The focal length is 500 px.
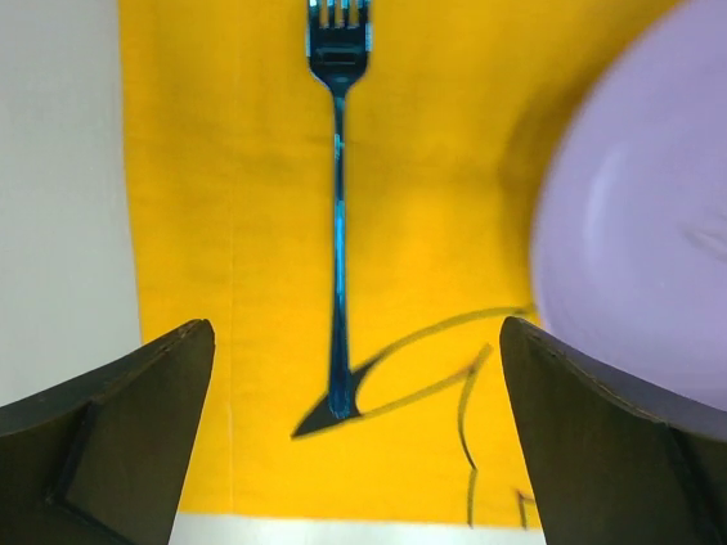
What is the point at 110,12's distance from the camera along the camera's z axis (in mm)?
172

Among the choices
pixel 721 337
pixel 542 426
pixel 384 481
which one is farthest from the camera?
pixel 384 481

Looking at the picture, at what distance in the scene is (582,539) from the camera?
0.097m

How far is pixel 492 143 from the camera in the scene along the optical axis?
0.196 m

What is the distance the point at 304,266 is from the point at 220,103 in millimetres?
73

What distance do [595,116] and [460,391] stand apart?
0.136 meters

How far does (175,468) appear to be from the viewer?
119 mm

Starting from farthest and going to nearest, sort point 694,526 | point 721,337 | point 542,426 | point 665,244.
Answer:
point 721,337 → point 665,244 → point 542,426 → point 694,526

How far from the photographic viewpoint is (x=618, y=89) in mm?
180

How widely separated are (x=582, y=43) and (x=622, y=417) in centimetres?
15.1

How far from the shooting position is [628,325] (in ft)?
0.742

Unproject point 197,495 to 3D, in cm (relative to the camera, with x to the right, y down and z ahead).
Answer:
(-9.1, 12.2, 27.2)

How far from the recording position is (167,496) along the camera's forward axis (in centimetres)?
11.5

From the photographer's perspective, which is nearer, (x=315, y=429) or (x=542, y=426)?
(x=542, y=426)

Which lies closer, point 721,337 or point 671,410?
point 671,410

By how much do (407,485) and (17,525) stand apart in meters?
0.234

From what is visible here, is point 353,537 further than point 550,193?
Yes

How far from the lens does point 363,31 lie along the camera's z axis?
0.580 feet

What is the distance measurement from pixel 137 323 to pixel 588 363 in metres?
0.191

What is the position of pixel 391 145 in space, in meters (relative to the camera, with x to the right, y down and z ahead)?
(0.011, -0.049, 0.195)

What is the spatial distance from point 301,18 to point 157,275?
0.120m

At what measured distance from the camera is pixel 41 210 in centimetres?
20.1

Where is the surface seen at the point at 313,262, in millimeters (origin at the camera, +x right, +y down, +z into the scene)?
(-22, -4, 215)
